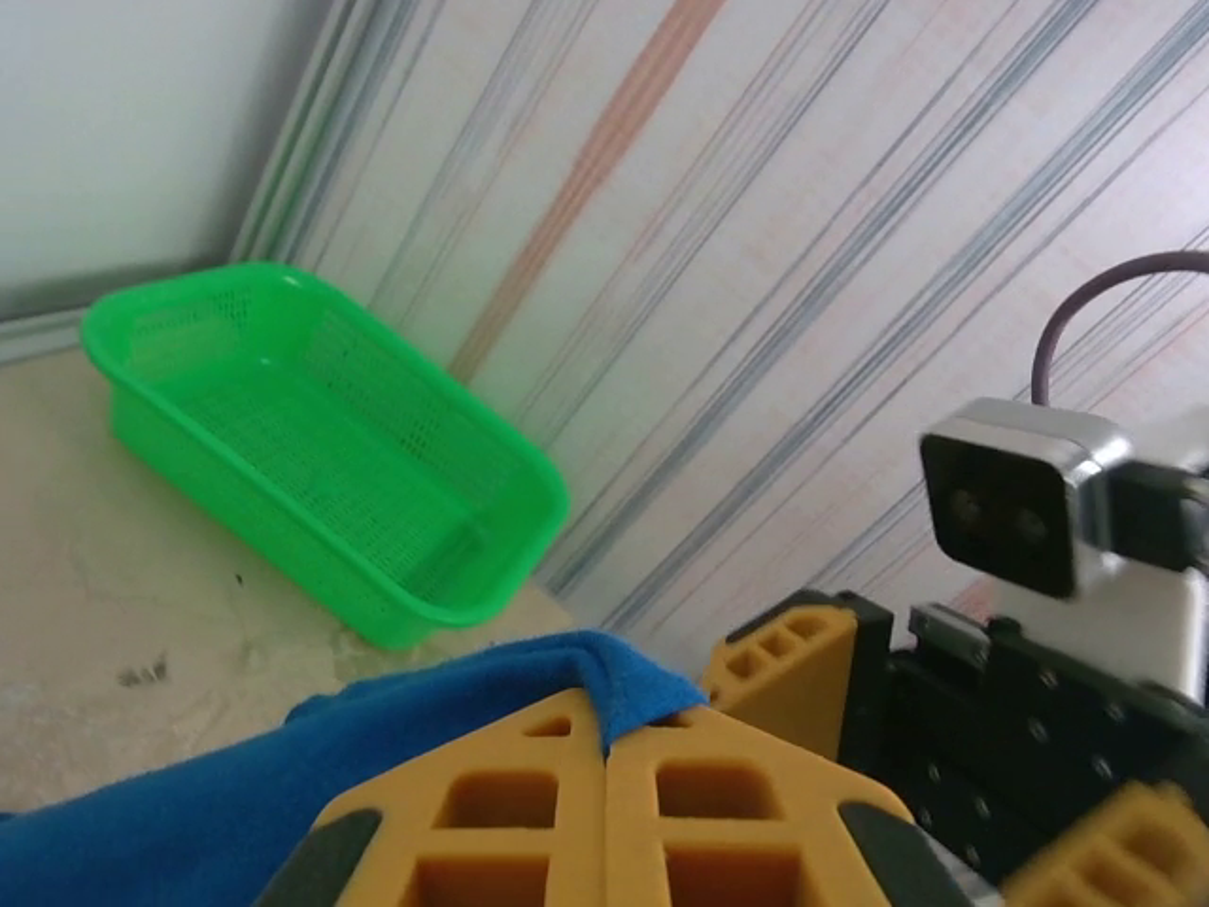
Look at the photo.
**Along its longest axis, how long is the basket near x=323, y=456?**
377 mm

**Tell me the distance between the t-shirt near x=633, y=686 and the basket near x=323, y=456.**
664 mm

**Estimate the camera's range to the basket near x=323, y=456.**
691 mm

